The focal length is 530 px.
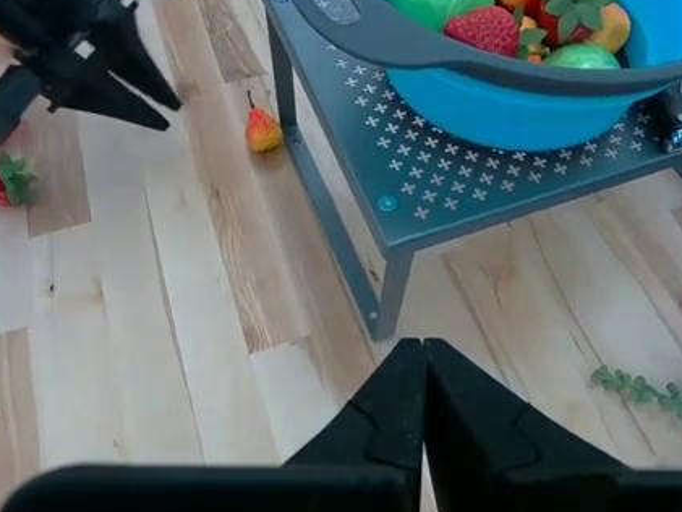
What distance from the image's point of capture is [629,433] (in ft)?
1.083

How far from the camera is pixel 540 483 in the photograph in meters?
0.048

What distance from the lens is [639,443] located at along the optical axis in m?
0.327

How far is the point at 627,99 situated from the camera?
0.209m

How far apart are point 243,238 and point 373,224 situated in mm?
177

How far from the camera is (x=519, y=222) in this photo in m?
0.415

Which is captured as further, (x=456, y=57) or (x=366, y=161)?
(x=366, y=161)

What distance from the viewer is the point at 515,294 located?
383 millimetres

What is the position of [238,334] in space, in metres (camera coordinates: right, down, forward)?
(-0.071, 0.055, 0.371)

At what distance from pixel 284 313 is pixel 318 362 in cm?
4.4

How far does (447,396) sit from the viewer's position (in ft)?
0.257

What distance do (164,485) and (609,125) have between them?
0.921 ft

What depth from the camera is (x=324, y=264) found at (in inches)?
15.67

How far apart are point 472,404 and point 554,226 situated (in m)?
0.377

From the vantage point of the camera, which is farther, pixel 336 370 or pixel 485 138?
pixel 336 370

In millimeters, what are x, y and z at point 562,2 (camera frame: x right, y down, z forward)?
(113, -129, 262)

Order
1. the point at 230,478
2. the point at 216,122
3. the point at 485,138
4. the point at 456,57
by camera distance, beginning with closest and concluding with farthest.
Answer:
the point at 230,478
the point at 456,57
the point at 485,138
the point at 216,122

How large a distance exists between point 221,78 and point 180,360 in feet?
0.894

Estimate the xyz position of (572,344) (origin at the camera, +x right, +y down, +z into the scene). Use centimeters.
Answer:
(16.5, 6.3, 36.2)

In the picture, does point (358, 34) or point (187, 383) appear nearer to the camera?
point (358, 34)

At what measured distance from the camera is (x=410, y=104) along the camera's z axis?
0.270 m

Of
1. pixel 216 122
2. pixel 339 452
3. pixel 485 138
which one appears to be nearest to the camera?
pixel 339 452

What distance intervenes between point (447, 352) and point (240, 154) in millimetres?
386
